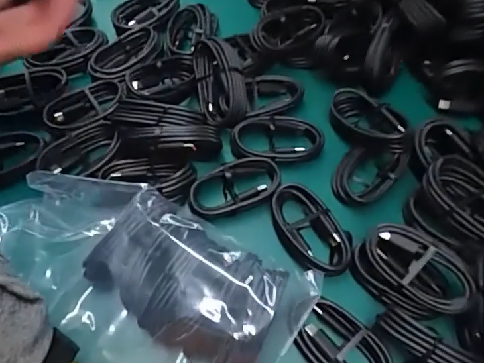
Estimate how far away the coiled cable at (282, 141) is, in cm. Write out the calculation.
Edge pixels: (230, 136), (324, 143)
True size ≈ 7.8 cm
Size in the image = √((324 − 230)² + (143 − 136)²) = 94 px
Focal length ≈ 450 px
Distance from the camera = focal length × true size / size in the image = 450 × 7.8 / 94 = 37.3 cm
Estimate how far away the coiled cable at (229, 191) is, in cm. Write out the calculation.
Edge pixels: (188, 205), (279, 169)
True size ≈ 7.6 cm
Size in the image = √((279 − 188)² + (205 − 169)²) = 98 px
Distance from the camera = focal length × true size / size in the image = 450 × 7.6 / 98 = 34.9 cm
